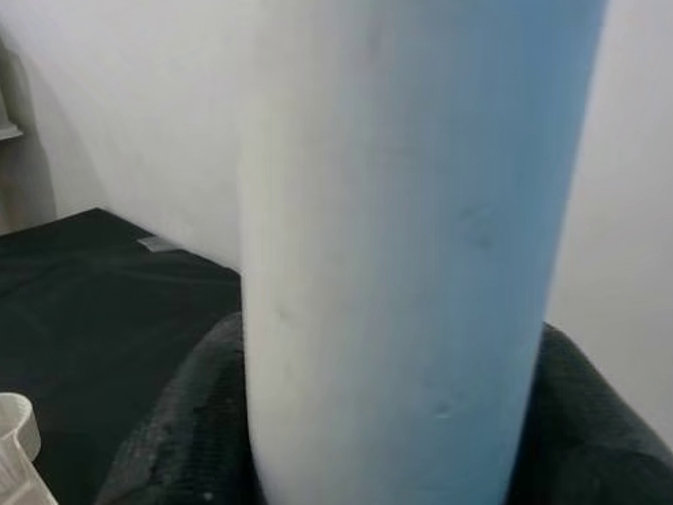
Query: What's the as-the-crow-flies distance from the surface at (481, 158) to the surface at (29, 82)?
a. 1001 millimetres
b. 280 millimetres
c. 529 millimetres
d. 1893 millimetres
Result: a.
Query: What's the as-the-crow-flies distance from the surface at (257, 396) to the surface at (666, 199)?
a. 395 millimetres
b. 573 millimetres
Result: a.
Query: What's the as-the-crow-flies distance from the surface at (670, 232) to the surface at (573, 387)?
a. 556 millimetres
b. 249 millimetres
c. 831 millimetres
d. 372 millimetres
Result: d.
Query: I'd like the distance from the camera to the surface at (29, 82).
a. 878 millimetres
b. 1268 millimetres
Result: a.
